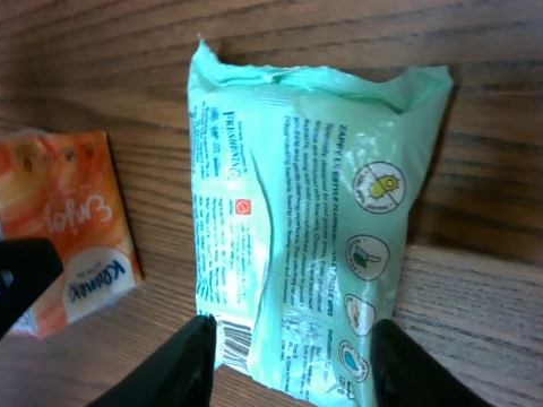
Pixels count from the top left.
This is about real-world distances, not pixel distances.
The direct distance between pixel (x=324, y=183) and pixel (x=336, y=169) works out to 6 mm.
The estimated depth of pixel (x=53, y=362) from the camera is 258 mm.
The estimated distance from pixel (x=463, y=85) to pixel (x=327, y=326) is 82 mm.
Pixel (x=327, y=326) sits 116 mm from the camera.
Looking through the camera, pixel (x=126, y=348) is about 211 mm away.
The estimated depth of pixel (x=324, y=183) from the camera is 95 mm.
